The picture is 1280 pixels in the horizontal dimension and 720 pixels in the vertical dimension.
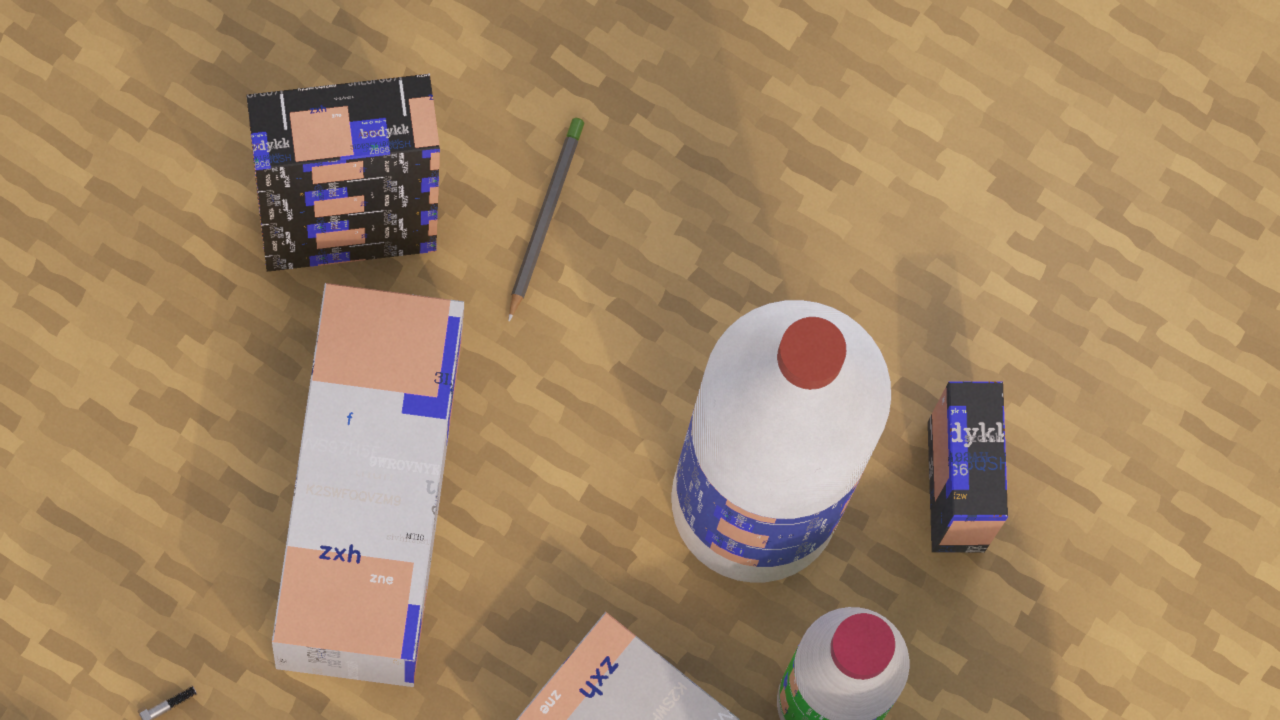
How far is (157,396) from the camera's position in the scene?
2184 millimetres

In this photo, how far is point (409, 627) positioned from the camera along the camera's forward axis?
2.084 metres

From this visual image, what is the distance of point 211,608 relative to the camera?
2158 millimetres

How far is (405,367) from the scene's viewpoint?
83.32 inches

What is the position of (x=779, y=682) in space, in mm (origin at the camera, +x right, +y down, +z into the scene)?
(72, 166, 2165)

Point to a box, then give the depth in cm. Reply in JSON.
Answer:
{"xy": [346, 171], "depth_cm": 205.0}

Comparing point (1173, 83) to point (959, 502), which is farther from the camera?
point (1173, 83)

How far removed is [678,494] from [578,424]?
0.267 ft

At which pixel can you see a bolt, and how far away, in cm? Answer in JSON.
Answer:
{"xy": [166, 705], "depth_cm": 213.7}

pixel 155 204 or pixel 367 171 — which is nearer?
pixel 367 171

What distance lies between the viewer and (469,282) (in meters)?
2.209

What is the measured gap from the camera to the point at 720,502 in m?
2.043

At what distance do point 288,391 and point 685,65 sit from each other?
0.905 ft

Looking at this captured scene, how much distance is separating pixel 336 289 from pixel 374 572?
147mm

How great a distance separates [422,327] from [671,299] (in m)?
0.156

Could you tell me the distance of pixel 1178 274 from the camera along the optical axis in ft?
7.323

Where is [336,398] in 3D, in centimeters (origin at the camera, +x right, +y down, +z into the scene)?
(-15.2, 1.9, 211.0)

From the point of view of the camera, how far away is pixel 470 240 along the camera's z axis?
7.266ft
